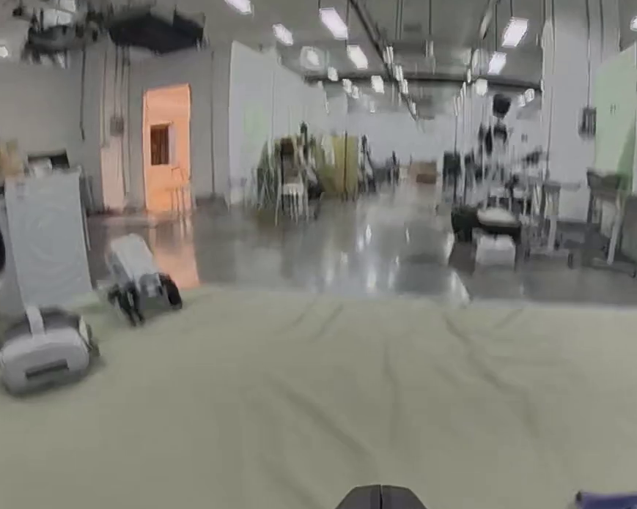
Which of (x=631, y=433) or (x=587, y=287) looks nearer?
(x=631, y=433)

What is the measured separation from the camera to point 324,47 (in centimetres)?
724.6

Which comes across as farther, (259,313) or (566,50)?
(566,50)

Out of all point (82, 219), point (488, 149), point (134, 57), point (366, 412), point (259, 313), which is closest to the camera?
point (366, 412)

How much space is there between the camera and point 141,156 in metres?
7.041

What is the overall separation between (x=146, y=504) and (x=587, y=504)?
0.446m

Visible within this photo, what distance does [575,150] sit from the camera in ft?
15.944

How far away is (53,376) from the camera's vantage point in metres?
0.567

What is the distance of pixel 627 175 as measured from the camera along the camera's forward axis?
292.8cm

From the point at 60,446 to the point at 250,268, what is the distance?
297.4 cm

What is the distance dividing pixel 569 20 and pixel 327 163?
4504mm

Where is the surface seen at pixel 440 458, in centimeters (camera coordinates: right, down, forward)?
(13.0, 22.5, 40.4)

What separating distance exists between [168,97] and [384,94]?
3848 millimetres

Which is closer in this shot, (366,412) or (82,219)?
(366,412)

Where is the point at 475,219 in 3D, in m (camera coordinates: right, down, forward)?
(1.480, -0.361, 3.766)

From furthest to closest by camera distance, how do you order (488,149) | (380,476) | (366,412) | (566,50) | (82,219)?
(566,50)
(488,149)
(82,219)
(366,412)
(380,476)

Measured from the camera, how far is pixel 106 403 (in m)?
0.532

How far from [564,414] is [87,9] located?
27.046 ft

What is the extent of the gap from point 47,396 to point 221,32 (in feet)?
25.753

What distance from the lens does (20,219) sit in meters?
1.986

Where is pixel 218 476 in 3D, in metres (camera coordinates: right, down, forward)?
(-0.113, 0.230, 0.392)

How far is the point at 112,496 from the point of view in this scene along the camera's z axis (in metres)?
0.354

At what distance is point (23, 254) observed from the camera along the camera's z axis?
79.12 inches
